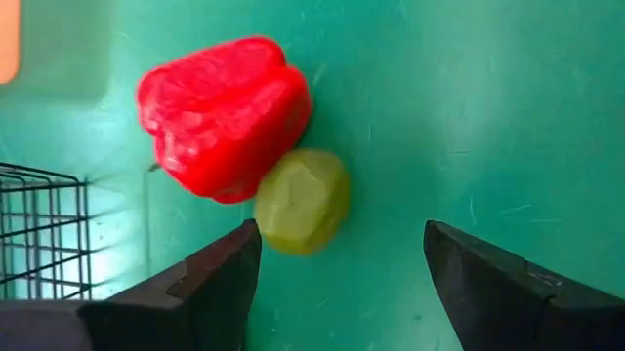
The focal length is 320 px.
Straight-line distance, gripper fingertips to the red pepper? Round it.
7 centimeters.
